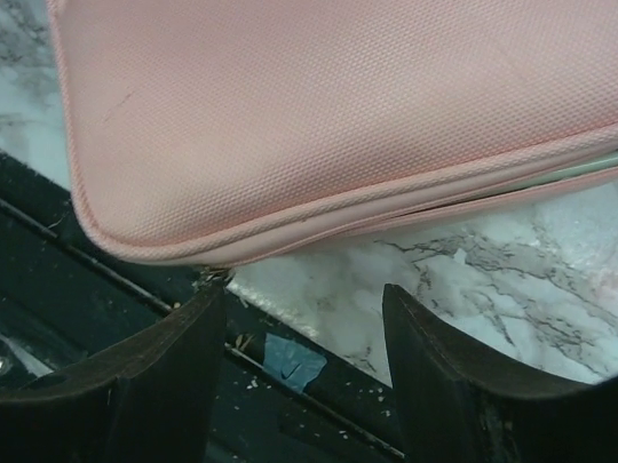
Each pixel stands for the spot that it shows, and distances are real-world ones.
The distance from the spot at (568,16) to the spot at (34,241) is eleven inches.
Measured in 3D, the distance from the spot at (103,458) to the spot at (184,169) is three inches.
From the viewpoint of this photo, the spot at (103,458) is three inches away.
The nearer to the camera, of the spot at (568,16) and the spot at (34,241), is the spot at (568,16).
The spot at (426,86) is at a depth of five inches.
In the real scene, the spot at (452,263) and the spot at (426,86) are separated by four inches, point to point.
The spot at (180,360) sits four inches from the camera.
